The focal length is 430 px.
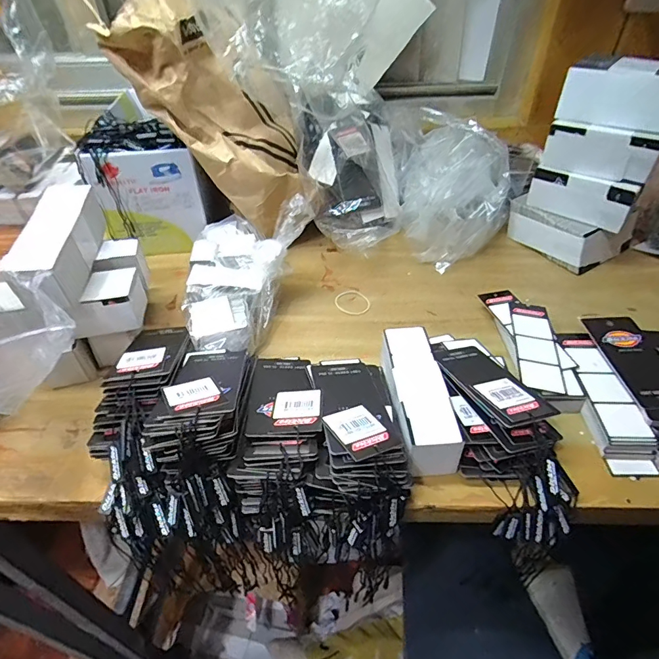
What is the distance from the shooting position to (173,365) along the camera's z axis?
352mm

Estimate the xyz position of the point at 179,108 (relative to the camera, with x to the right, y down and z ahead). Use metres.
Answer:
(-0.155, -0.229, 0.446)

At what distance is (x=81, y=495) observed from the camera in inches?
12.78

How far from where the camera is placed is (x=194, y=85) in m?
0.48

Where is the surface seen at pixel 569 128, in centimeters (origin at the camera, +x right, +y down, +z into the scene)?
(26.5, -22.1, 47.5)

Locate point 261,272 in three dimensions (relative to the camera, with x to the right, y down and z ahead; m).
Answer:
(-0.070, -0.059, 0.444)

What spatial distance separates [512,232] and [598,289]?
135 mm

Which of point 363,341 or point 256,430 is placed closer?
point 256,430

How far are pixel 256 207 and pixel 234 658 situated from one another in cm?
94.1

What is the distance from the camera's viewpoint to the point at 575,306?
0.47 m

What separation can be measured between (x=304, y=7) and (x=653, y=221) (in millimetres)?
544

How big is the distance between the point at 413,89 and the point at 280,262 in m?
0.51

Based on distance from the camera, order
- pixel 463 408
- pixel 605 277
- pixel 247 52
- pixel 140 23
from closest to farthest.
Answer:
pixel 463 408 < pixel 140 23 < pixel 247 52 < pixel 605 277

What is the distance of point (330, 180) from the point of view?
0.57 m

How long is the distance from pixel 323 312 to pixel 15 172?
51.4 centimetres

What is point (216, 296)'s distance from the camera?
432mm

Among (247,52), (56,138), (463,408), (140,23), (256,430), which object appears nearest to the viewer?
(256,430)

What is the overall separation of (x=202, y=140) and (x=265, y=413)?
326 mm

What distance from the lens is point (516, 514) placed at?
310mm

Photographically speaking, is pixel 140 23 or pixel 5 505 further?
pixel 140 23

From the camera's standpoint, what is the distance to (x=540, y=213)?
1.756ft

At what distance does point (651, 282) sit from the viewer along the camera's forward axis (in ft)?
1.66

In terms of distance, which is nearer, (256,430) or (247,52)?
(256,430)
